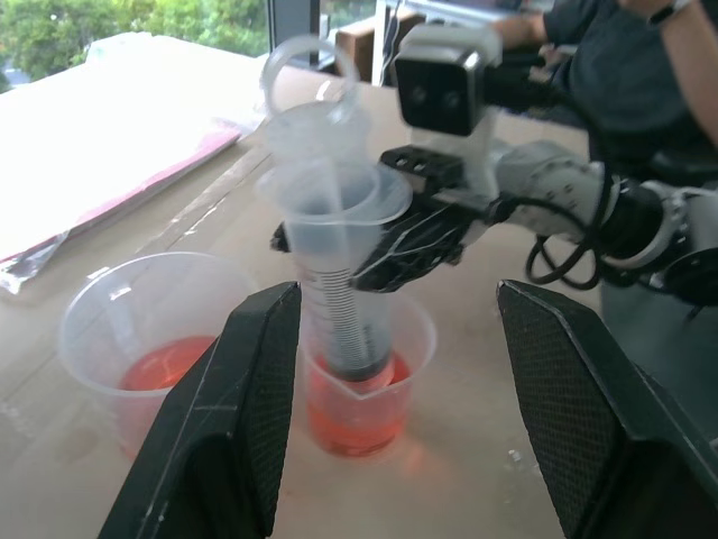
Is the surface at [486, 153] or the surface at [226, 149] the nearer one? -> the surface at [486, 153]
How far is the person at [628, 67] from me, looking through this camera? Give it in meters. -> 0.869 meters
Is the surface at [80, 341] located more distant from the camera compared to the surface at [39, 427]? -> no
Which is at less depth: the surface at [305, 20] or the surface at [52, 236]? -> the surface at [52, 236]
